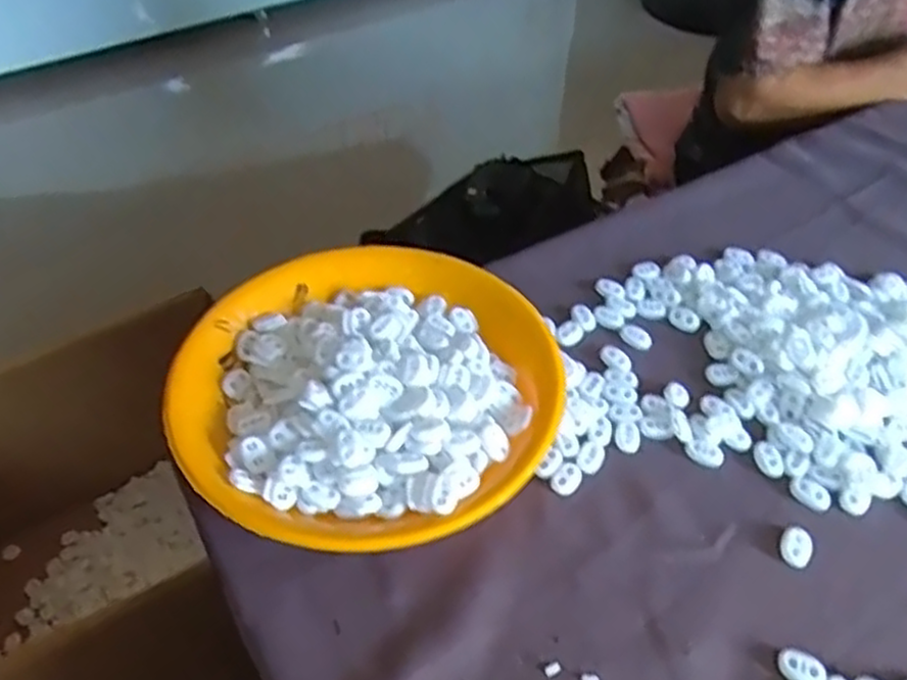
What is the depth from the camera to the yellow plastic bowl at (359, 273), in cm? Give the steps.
Edge pixels: (164, 394), (567, 394)
True span across the line of sight ~ 26.1 cm
Apparent span = 567 - 164 = 403 px
Focal length ~ 760 px
Depth = focal length * true span / apparent span = 760 * 26.1 / 403 = 49.2 cm
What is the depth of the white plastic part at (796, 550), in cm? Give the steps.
Edge pixels: (797, 525), (797, 569)
True span across the line of sight ~ 2.5 cm
Apparent span = 569 - 525 = 44 px
Depth = focal length * true span / apparent span = 760 * 2.5 / 44 = 43.2 cm
